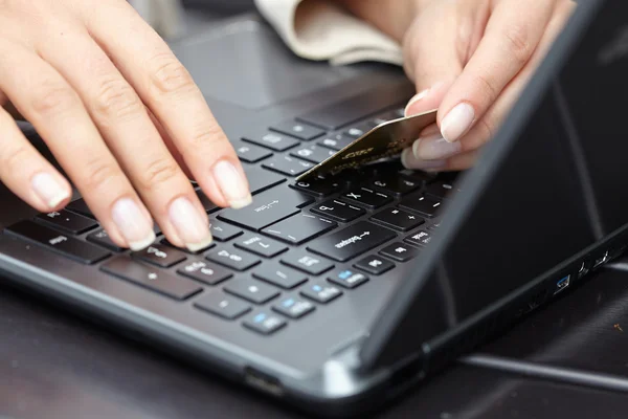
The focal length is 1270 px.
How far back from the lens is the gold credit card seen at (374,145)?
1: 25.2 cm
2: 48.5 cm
2
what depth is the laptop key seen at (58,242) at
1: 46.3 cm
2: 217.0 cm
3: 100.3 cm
1
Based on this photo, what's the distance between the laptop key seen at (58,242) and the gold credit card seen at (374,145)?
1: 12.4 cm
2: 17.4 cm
1
